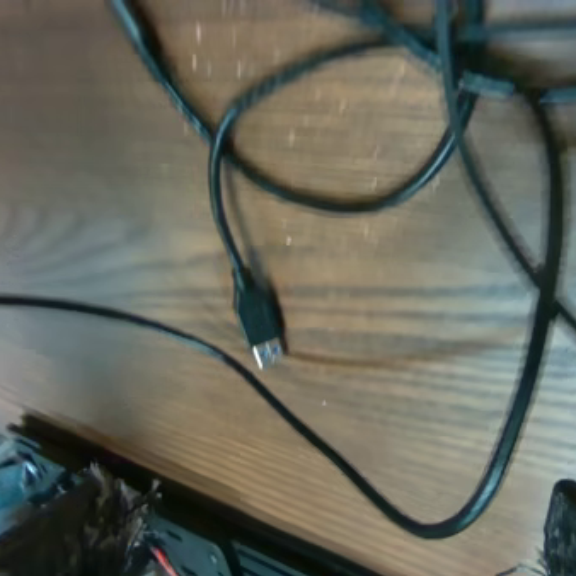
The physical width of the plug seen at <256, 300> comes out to 1.9 cm.
